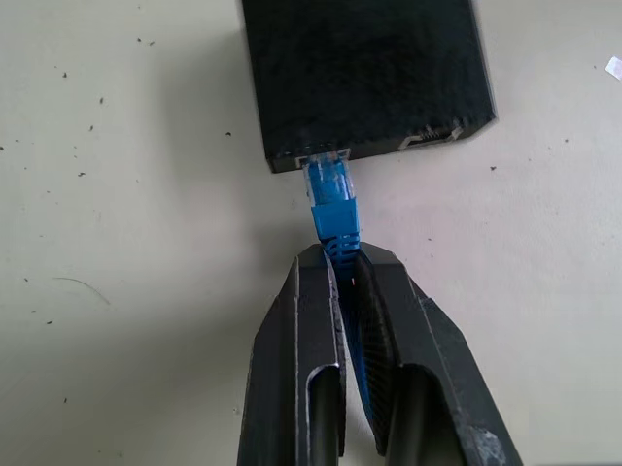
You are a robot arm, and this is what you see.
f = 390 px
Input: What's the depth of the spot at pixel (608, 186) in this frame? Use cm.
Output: 10.1
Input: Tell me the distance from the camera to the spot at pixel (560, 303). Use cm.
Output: 10.1
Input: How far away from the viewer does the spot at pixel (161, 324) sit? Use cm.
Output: 10.2
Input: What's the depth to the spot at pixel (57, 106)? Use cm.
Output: 10.7
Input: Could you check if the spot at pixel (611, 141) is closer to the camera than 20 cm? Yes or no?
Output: Yes.
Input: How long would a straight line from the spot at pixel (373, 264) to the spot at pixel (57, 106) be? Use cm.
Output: 9.8
